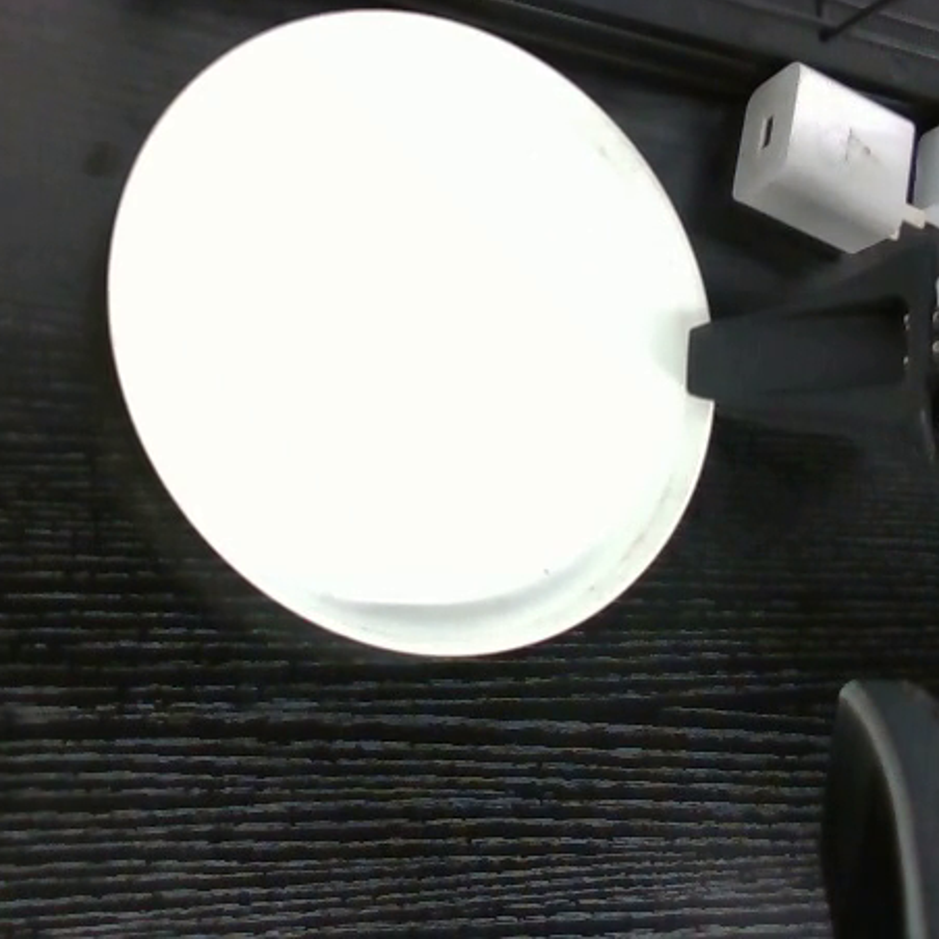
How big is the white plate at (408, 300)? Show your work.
Actual size ~ 19.8 cm
Edge pixels: (262, 36), (560, 631)
Size in pixels = sqrt((560 - 262)**2 + (631 - 36)**2) = 665 px
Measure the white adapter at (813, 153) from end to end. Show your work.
Actual size ~ 6.4 cm
Edge pixels: (746, 120), (906, 200)
Size in pixels = sqrt((906 - 746)**2 + (200 - 120)**2) = 179 px
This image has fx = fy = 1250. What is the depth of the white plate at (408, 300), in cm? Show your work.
Distance from the camera = focal length * actual size / size in pixels = 1250 * 19.8 / 665 = 37.2 cm
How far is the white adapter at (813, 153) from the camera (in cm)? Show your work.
Distance from the camera = focal length * actual size / size in pixels = 1250 * 6.4 / 179 = 44.7 cm
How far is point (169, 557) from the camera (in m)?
0.344
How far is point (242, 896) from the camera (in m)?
0.331
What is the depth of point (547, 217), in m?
0.420
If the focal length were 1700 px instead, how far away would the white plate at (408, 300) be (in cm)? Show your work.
Distance from the camera = focal length * actual size / size in pixels = 1700 * 19.8 / 665 = 50.6 cm
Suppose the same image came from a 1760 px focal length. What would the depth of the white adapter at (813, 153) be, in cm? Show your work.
Distance from the camera = focal length * actual size / size in pixels = 1760 * 6.4 / 179 = 62.9 cm
